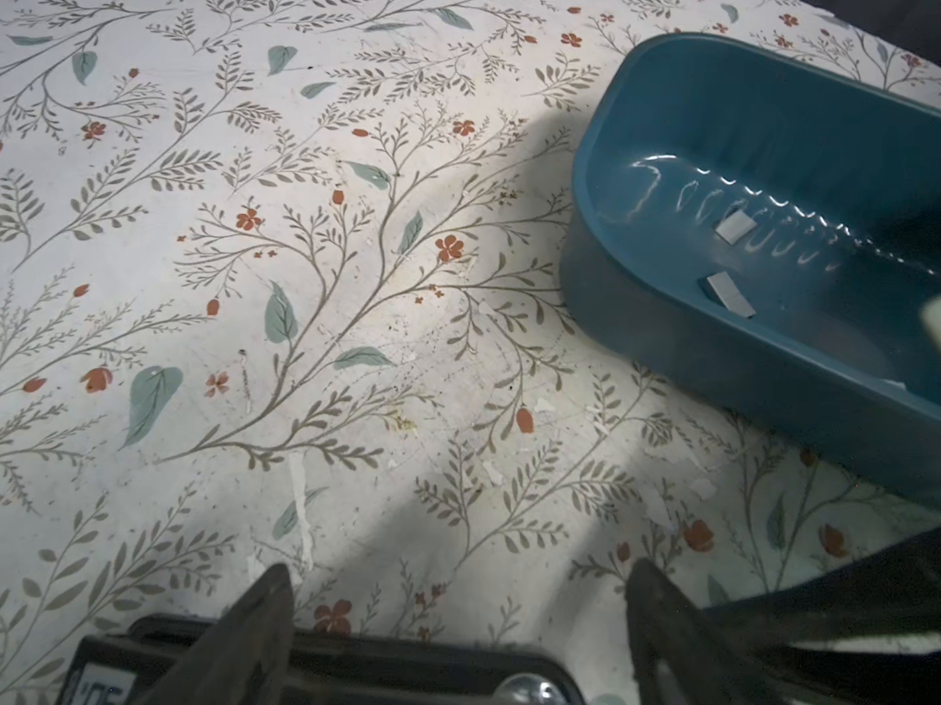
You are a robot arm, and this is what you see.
**To grab the blue tub seen at (682, 107), do I steer left or right?**
right

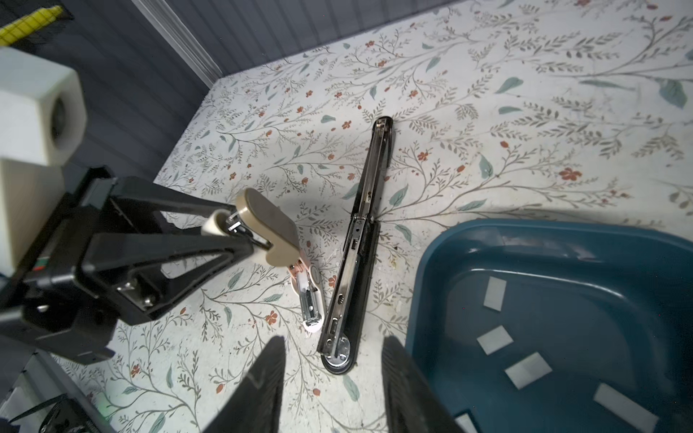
**To grab the staples seen at (495, 339), do I steer left or right?**
right

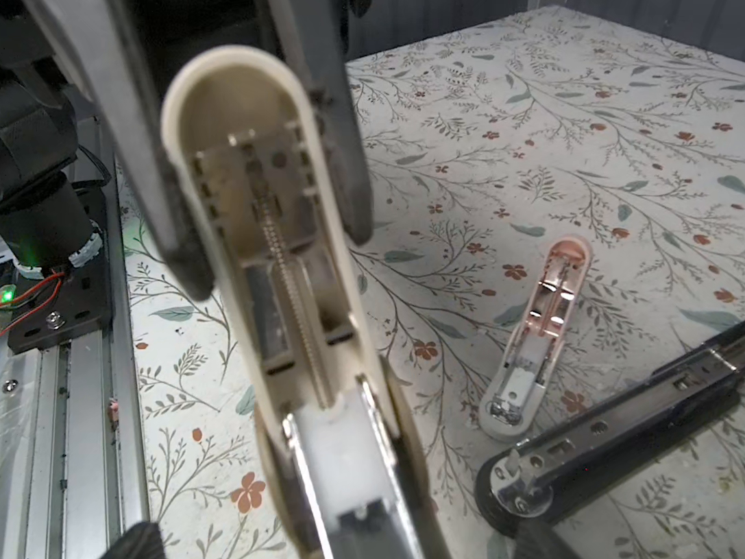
**To grab the small pink stapler seen at (536, 340), do I steer left or right?**
right

